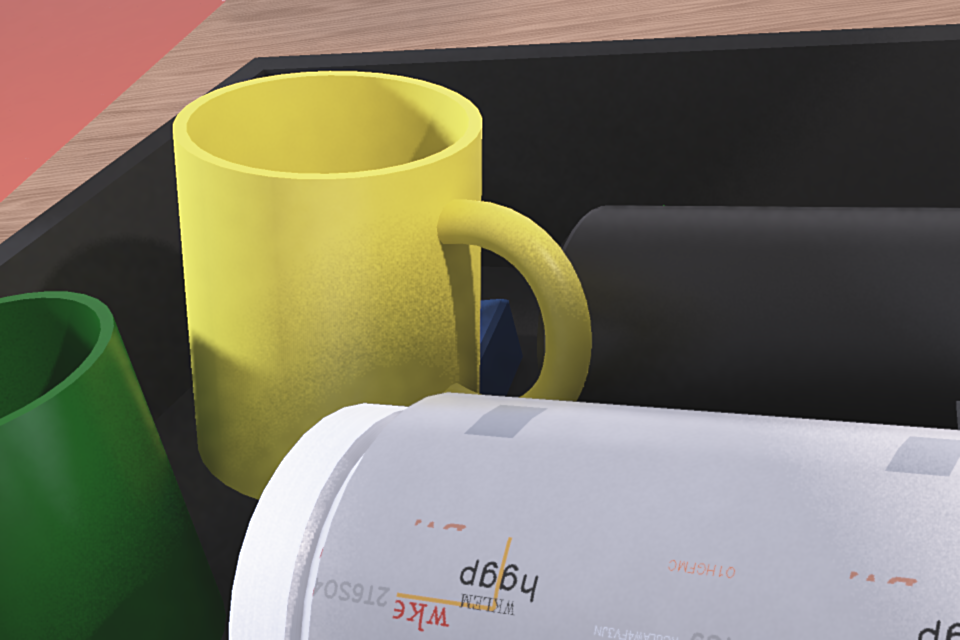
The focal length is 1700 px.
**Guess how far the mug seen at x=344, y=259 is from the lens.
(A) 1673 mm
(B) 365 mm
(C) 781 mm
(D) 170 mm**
(B)

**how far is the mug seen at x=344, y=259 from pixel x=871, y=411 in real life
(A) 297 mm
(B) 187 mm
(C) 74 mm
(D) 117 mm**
(D)

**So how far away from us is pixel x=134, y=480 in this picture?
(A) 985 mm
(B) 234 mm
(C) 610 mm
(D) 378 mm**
(D)

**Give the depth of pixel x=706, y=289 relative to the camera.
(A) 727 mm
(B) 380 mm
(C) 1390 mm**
(B)

